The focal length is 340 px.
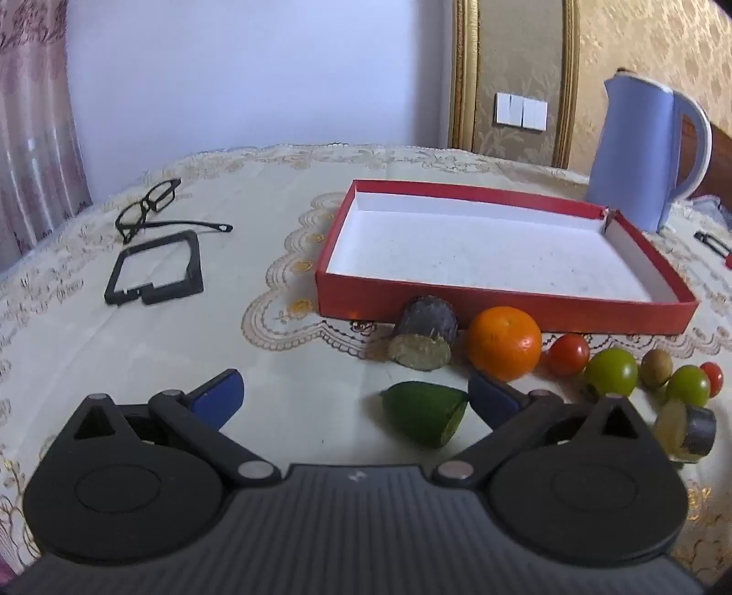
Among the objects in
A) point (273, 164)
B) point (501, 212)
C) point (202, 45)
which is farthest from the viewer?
point (202, 45)

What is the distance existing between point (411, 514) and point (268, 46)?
993 millimetres

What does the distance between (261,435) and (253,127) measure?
0.907 m

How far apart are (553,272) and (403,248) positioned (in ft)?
0.444

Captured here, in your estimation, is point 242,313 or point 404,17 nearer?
point 242,313

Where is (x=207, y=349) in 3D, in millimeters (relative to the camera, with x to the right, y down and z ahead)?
(-87, 35, 184)

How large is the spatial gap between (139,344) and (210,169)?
38.1 cm

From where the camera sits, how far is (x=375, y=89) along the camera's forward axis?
81.7cm

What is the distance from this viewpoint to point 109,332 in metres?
0.186

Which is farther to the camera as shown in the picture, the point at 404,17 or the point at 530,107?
the point at 530,107

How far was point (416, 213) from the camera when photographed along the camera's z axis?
336mm

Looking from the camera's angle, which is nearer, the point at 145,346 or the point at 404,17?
the point at 145,346

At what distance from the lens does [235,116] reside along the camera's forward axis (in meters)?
0.822

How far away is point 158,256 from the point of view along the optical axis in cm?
26.5

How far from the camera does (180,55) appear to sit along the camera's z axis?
27.32 inches

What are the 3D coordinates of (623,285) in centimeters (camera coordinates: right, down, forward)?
(25.5, -0.3, 25.2)

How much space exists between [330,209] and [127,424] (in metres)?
0.307

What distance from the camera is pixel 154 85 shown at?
0.728 meters

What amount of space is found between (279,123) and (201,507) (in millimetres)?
961

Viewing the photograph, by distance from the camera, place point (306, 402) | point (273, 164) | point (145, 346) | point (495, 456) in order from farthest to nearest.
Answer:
point (273, 164) → point (145, 346) → point (306, 402) → point (495, 456)

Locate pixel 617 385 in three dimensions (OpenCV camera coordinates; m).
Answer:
(0.140, 0.051, 0.138)

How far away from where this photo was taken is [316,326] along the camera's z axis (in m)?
0.204

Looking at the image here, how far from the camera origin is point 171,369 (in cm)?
16.9
